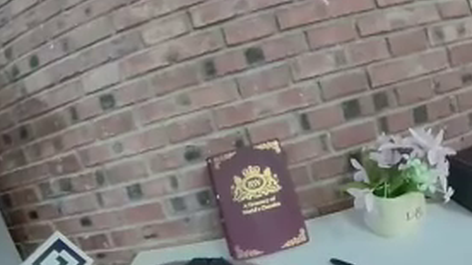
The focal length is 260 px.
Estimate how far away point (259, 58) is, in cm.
55.3
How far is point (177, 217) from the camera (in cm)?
62.6
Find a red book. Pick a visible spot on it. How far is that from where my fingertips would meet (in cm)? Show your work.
Where the fingertips would meet: pixel (193, 252), depth ≈ 10.7 cm
Red book: pixel (252, 183), depth ≈ 51.4 cm
Ahead = object depth - fingertip depth = 51.4 - 10.7 = 40.7 cm
Right of the fingertips ≈ 9.3 cm
Down from the fingertips ≈ 5.4 cm
Straight-line distance = sqrt(ahead^2 + right^2 + down^2) = sqrt(40.7^2 + 9.3^2 + 5.4^2) = 42.1 cm
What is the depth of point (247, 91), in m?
0.565
